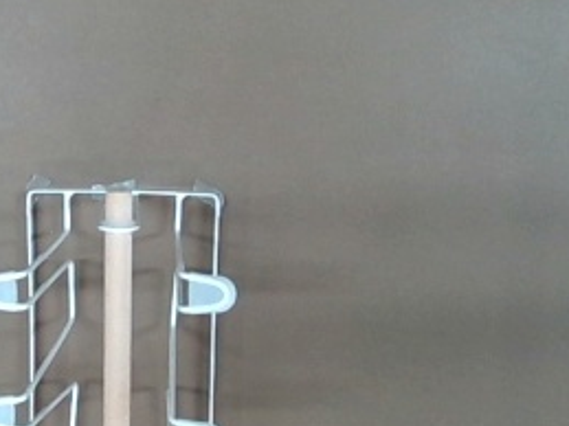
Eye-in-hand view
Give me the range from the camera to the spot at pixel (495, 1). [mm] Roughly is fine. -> 613 mm
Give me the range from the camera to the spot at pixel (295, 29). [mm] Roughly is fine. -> 593 mm
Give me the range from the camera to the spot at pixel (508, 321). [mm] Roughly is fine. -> 641 mm
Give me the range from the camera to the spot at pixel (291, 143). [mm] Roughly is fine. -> 601 mm
